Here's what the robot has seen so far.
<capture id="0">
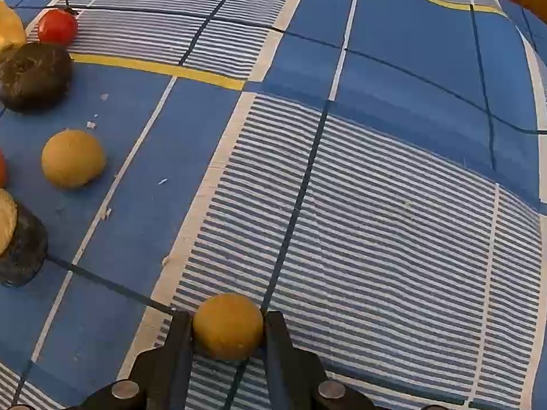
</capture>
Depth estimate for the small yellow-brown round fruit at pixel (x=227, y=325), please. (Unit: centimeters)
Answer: 10.8 centimetres
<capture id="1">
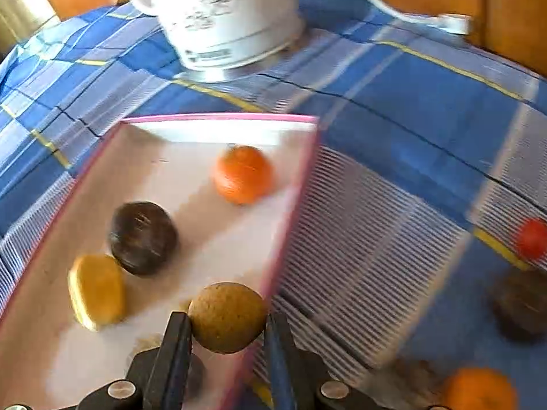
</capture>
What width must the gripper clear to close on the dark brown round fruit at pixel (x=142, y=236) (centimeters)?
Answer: 5.0 centimetres
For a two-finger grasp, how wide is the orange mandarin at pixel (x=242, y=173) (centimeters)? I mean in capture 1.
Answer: 3.8 centimetres
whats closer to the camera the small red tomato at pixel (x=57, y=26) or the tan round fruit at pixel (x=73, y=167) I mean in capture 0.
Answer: the tan round fruit
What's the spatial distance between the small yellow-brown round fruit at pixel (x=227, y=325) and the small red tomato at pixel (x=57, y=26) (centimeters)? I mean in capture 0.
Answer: 19.0 centimetres
